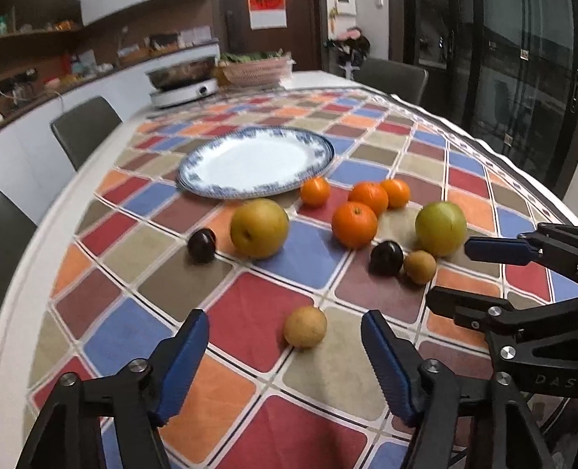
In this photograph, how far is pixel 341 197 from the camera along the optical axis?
287 mm

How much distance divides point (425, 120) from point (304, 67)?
2.123 meters

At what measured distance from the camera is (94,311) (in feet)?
0.604

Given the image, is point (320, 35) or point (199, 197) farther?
point (320, 35)

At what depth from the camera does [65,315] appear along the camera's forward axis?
0.583 feet

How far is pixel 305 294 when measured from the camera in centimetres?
19.4

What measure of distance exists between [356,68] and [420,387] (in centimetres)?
239.8

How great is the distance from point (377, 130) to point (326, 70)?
6.892 feet

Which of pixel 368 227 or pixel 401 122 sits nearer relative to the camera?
pixel 368 227

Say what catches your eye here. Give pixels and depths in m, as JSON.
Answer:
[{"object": "small tan fruit", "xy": [305, 326], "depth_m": 0.152}, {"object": "table", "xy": [310, 439], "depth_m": 0.116}]

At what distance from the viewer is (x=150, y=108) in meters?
0.809

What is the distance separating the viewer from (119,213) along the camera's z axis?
0.973ft

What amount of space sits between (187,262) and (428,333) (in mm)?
207

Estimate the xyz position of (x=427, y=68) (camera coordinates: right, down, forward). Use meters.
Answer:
(1.133, -1.371, 1.635)

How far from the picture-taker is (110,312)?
7.25 inches

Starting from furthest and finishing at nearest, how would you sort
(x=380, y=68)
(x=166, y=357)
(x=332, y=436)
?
(x=380, y=68), (x=332, y=436), (x=166, y=357)

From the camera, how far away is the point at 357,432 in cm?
11.7

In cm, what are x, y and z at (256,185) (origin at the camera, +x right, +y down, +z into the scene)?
(-3.8, -5.8, 30.5)
